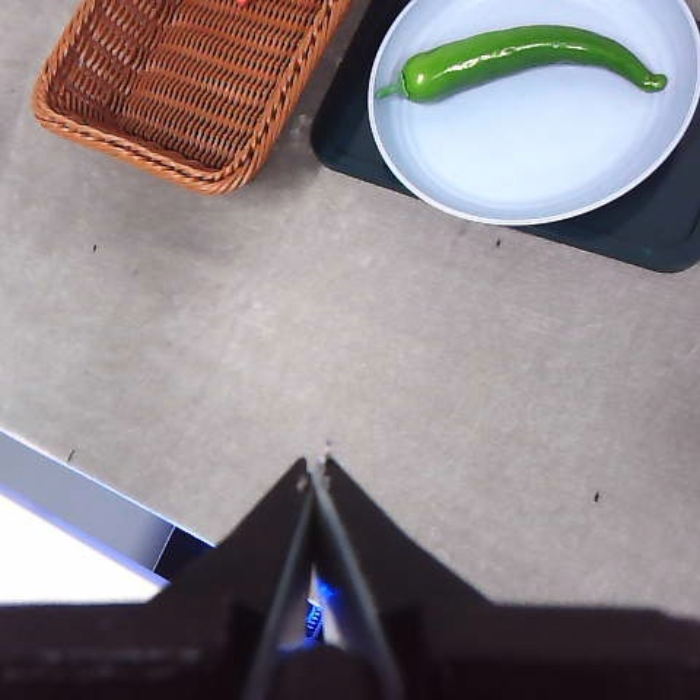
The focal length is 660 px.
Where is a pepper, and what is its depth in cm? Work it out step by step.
Pixel: (522, 56)
Opposite edges: (403, 67), (637, 56)
Apparent span = sqrt((637 - 403)**2 + (67 - 56)**2) = 234 px
Physical span ~ 14.2 cm
Depth = focal length * physical span / apparent span = 660 * 14.2 / 234 = 40.1 cm
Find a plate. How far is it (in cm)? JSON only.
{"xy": [538, 145], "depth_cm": 42.5}
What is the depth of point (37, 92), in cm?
47.4
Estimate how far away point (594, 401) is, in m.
0.386
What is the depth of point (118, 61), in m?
0.507
